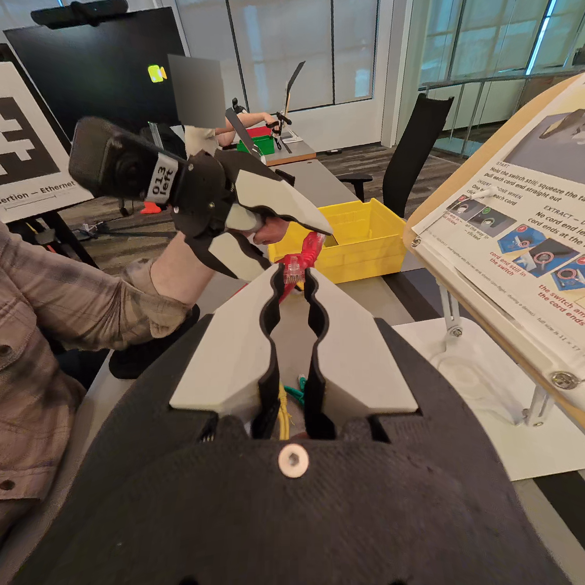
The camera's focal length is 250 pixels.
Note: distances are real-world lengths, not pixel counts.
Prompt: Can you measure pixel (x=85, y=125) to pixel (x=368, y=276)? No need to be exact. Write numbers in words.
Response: nineteen inches

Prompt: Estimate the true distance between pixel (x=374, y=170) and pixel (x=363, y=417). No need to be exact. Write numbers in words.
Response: one hundred sixty-five inches

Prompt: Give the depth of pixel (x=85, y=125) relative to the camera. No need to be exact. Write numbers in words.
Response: six inches

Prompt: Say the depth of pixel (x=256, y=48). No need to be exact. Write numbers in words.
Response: one hundred fifty-two inches

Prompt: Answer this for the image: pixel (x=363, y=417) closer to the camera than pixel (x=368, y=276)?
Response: yep

